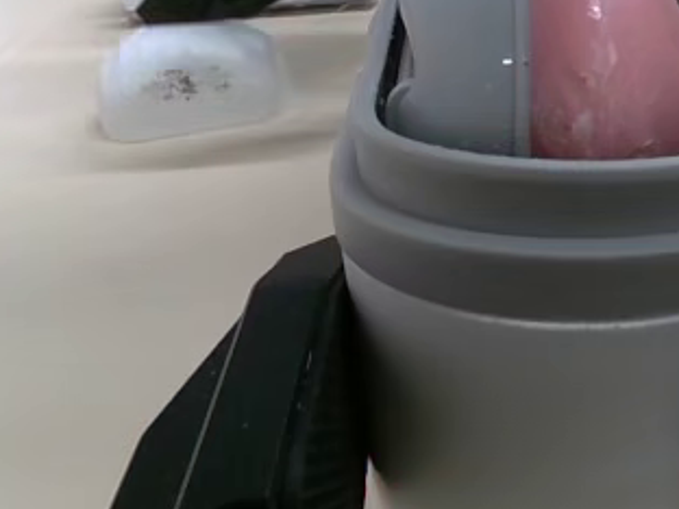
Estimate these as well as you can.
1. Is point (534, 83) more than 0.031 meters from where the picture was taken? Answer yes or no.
Yes.
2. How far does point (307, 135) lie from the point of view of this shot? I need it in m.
0.279 meters.
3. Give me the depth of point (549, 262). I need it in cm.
6.2 centimeters.
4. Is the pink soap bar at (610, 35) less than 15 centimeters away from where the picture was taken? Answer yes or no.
Yes.
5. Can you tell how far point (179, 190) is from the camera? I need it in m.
0.264 meters.
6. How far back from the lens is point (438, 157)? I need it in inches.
2.5 inches.
